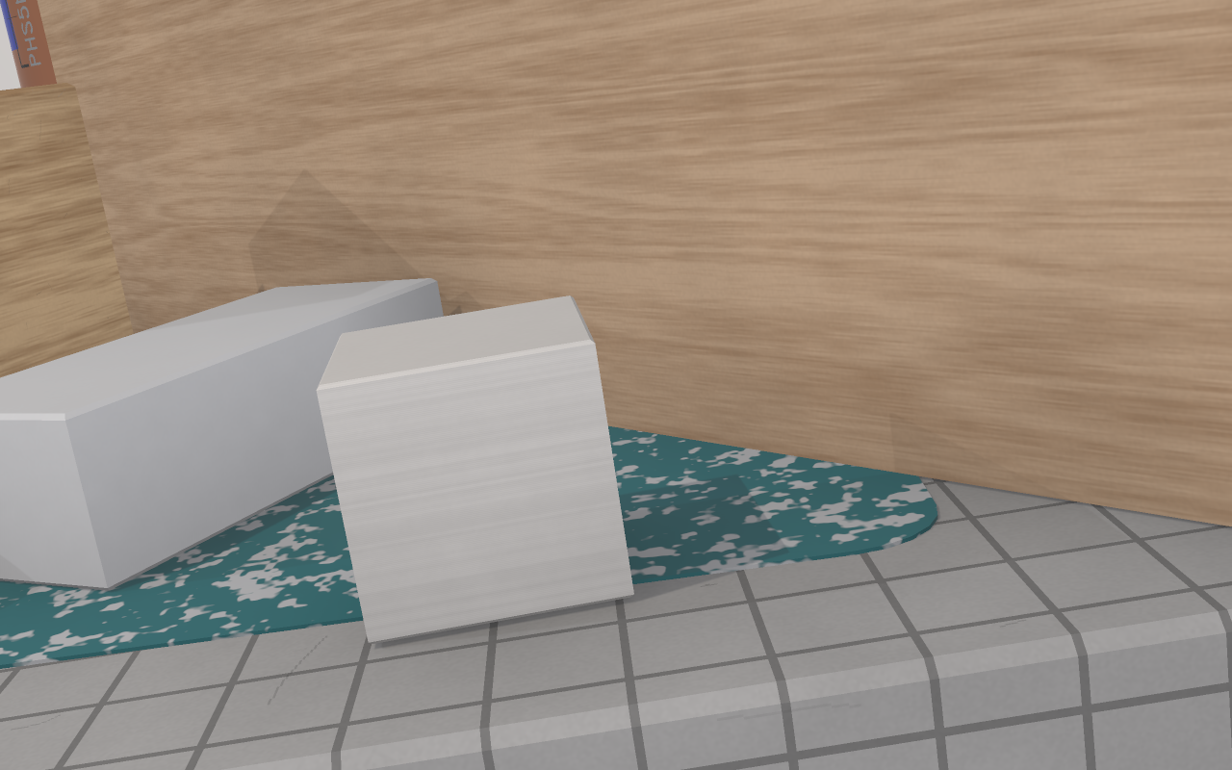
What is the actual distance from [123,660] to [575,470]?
74 mm

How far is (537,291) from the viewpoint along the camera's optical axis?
0.979 feet

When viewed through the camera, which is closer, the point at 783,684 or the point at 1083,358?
the point at 783,684

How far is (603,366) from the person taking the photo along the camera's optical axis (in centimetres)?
28.8

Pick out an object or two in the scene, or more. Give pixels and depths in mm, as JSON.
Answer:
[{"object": "block", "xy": [474, 469], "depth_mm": 195}]

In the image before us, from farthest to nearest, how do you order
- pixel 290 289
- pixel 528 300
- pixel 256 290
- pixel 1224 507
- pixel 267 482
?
1. pixel 256 290
2. pixel 290 289
3. pixel 528 300
4. pixel 267 482
5. pixel 1224 507

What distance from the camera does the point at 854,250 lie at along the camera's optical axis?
23.1cm

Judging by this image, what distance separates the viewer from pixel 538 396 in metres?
0.193

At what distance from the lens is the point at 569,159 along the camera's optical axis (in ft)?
0.915

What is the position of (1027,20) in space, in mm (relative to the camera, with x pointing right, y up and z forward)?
(58, 51, 197)

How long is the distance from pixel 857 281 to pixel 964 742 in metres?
0.086

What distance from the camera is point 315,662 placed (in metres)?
0.198

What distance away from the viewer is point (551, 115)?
0.280 m

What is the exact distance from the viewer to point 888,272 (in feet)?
0.745

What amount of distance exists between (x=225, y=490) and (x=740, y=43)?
123 millimetres

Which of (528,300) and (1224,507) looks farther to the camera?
(528,300)

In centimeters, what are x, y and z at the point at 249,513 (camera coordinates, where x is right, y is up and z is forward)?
(-6.9, -2.4, 26.6)

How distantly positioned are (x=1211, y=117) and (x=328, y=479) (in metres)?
0.178
